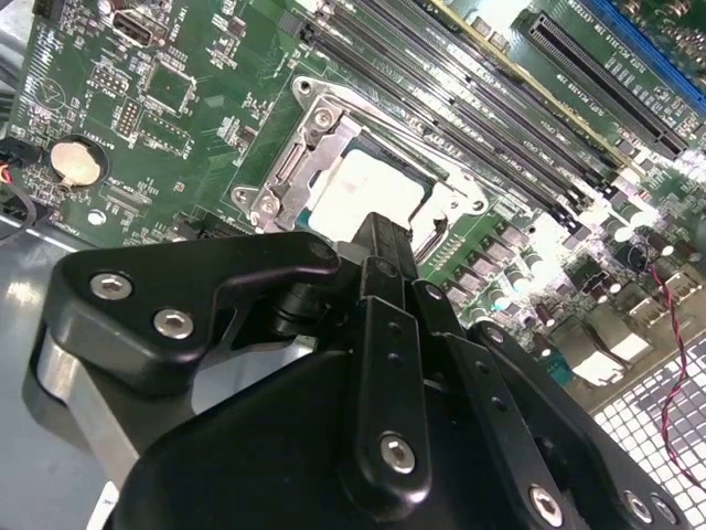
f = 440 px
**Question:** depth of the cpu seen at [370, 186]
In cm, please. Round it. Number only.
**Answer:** 19

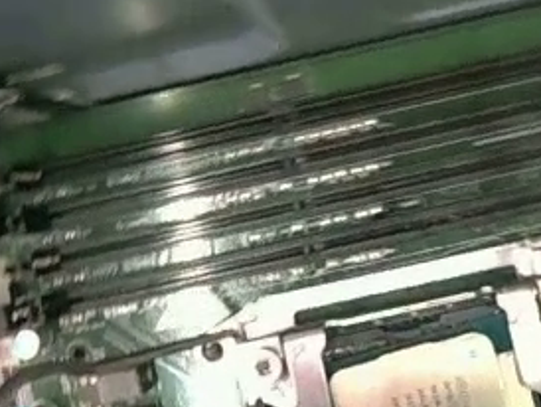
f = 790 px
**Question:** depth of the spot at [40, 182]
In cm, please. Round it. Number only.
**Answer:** 19

